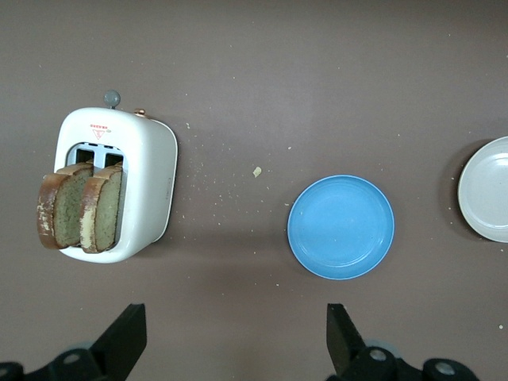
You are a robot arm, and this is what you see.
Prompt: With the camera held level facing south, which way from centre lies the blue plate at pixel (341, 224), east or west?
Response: west

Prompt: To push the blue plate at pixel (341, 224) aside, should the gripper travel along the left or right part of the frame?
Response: right

